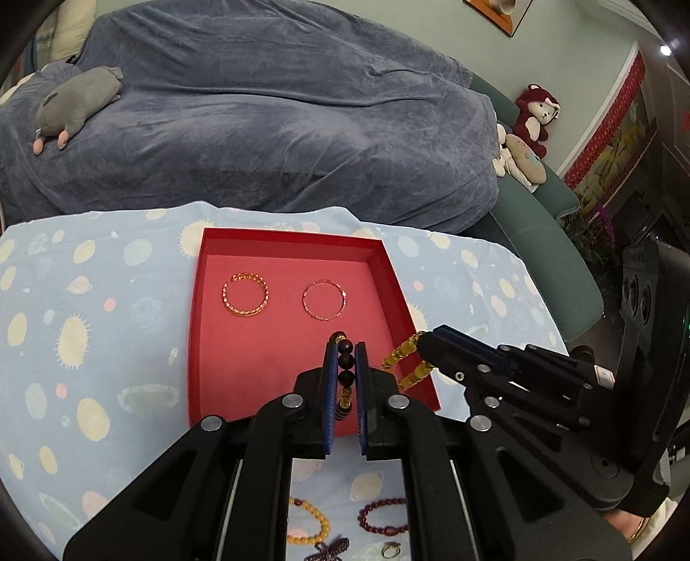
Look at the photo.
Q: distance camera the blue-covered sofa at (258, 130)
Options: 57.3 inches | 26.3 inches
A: 26.3 inches
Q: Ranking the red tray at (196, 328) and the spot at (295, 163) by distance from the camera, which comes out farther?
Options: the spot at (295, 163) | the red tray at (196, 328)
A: the spot at (295, 163)
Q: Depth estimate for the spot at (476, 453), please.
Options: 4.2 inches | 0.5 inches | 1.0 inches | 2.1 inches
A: 2.1 inches
